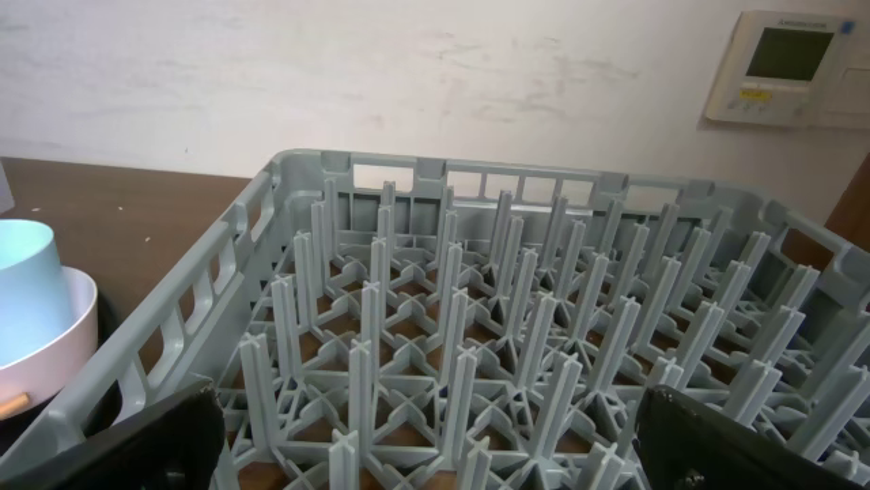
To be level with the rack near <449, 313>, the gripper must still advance 0.158 metres.
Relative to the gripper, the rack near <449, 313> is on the right.
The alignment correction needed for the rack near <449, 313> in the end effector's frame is 0.010 metres right and 0.081 metres down.
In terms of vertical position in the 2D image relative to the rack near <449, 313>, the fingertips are further down.
